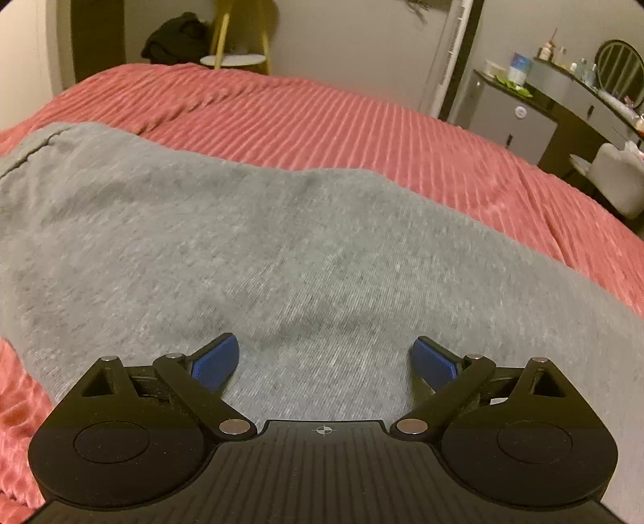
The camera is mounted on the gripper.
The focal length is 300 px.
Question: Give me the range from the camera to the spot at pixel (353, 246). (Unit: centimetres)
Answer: About 19.6cm from the camera.

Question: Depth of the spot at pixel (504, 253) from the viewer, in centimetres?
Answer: Roughly 21.4cm from the viewpoint.

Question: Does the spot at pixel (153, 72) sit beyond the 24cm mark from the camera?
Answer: yes

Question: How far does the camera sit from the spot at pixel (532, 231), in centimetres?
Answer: 27.1cm.

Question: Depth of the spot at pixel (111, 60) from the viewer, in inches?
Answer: That's 63.0in.

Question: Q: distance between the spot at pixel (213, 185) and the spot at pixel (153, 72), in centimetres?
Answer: Just about 44.8cm.

